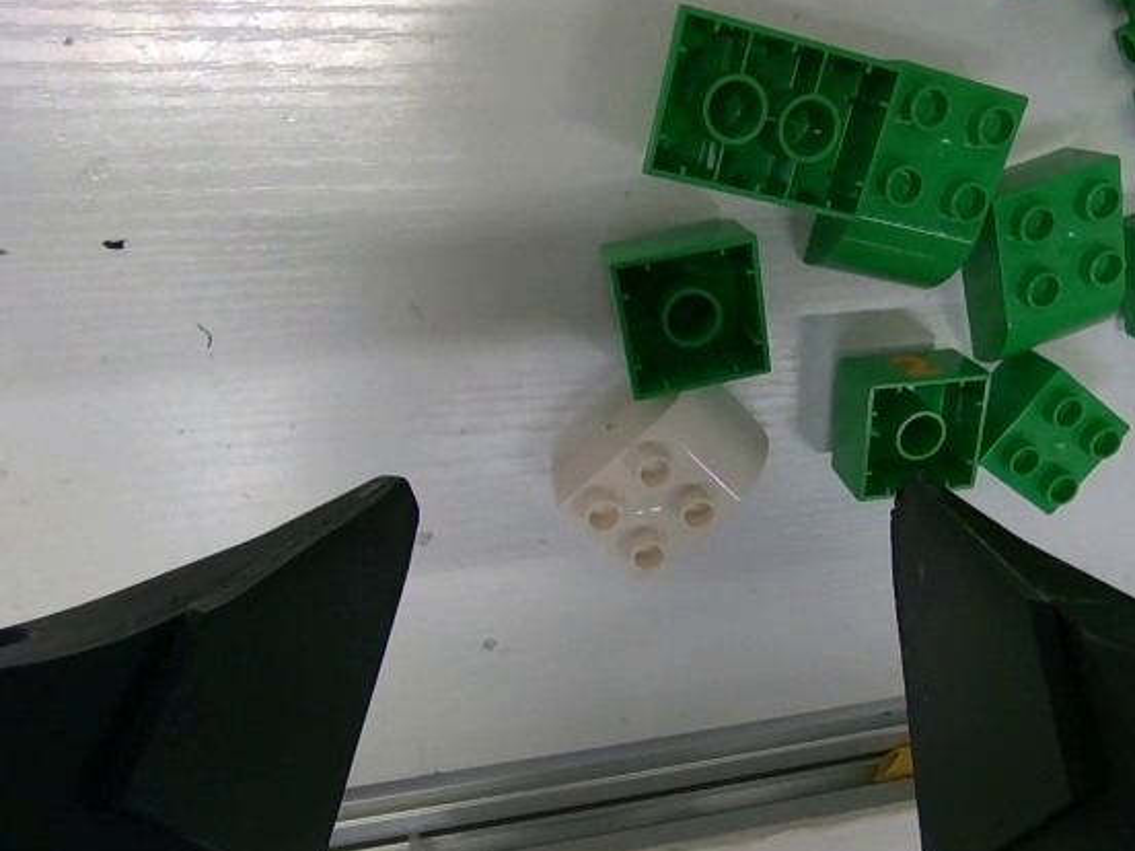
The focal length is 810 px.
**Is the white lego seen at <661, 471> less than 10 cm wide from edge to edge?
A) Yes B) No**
A) Yes

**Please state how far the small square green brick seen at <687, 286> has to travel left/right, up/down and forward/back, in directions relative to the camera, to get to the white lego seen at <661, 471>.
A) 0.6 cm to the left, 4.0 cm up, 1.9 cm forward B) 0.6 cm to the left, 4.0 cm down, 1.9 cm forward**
B) 0.6 cm to the left, 4.0 cm down, 1.9 cm forward

